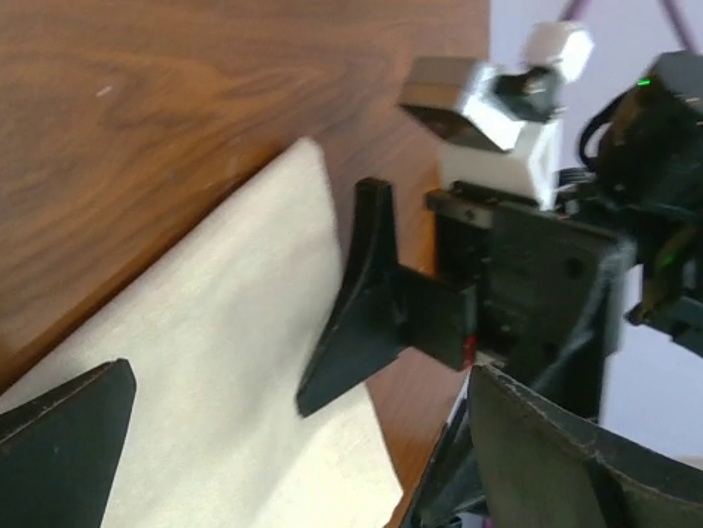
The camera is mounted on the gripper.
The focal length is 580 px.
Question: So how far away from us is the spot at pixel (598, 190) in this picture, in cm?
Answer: Approximately 29.0 cm.

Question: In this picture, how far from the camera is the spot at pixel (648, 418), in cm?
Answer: Approximately 79.8 cm.

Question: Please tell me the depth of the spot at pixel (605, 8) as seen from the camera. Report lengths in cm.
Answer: Approximately 64.2 cm.

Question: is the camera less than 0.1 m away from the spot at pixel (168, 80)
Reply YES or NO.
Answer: NO.

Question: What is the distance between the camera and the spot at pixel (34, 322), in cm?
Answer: Approximately 14.8 cm.

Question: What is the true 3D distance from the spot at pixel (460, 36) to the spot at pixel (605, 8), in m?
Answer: Approximately 0.220 m.

